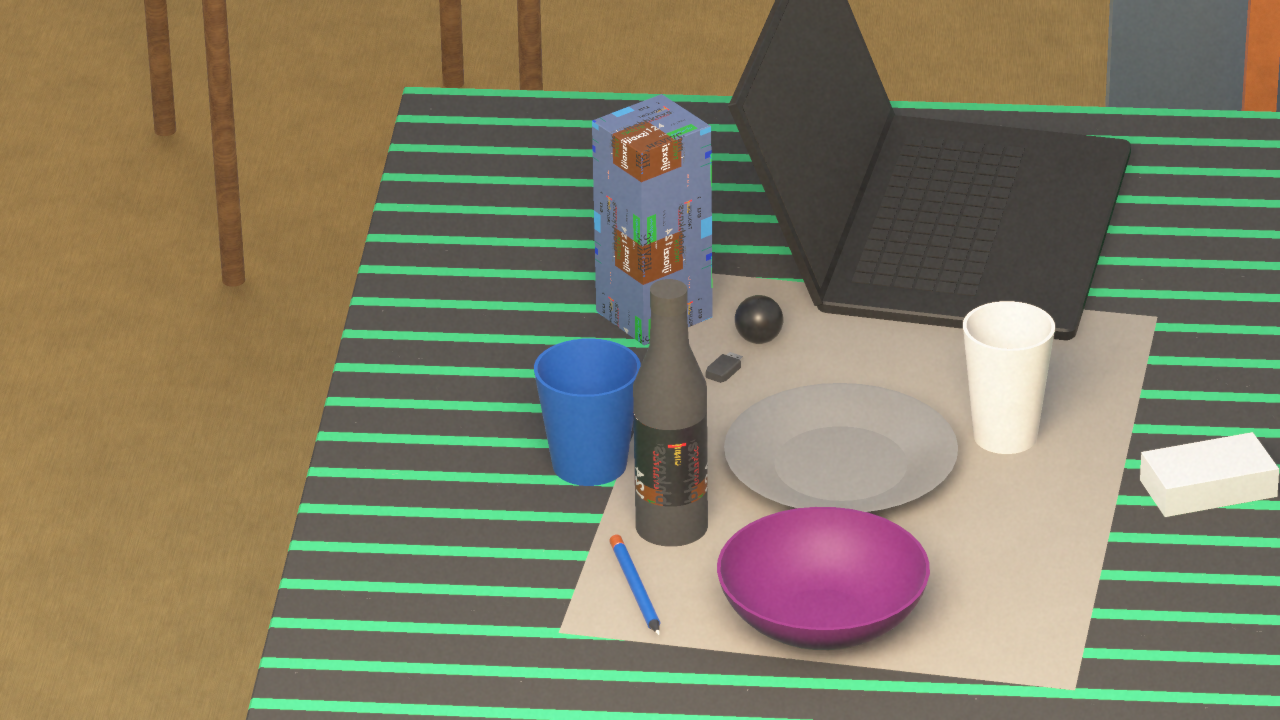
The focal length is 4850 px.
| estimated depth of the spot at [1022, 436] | 4.08 m |
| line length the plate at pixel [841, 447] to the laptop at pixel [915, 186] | 0.42 m |
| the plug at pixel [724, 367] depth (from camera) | 4.19 m |
